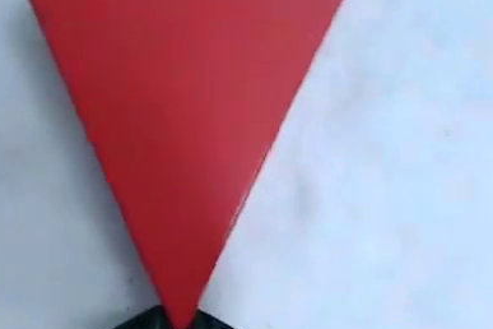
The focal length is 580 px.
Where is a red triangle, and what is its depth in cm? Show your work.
Position in the image: (184, 40)
Opposite edges: (39, 22), (275, 134)
Span in the image = sqrt((275 - 39)**2 + (134 - 22)**2) = 261 px
Physical span ~ 4.6 cm
Depth = focal length * physical span / span in the image = 580 * 4.6 / 261 = 10.2 cm
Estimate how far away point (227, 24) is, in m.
0.101
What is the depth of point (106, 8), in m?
0.100
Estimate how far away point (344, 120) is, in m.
0.112
